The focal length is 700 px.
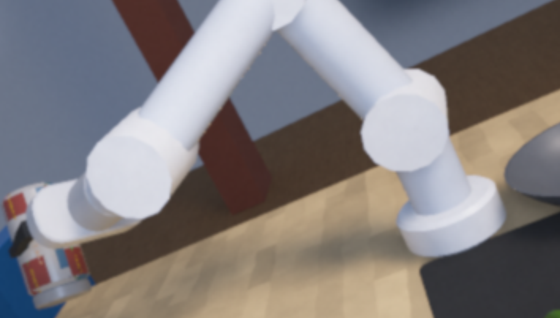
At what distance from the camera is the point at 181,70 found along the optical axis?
1.819ft

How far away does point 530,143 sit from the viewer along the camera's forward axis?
0.687m

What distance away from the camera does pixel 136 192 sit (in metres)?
0.520

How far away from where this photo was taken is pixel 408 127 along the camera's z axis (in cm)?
60.6

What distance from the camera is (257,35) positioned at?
1.899 ft

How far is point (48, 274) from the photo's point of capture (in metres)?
0.727

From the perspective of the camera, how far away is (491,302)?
1.800 feet

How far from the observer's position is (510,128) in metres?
0.841

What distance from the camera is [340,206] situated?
862mm
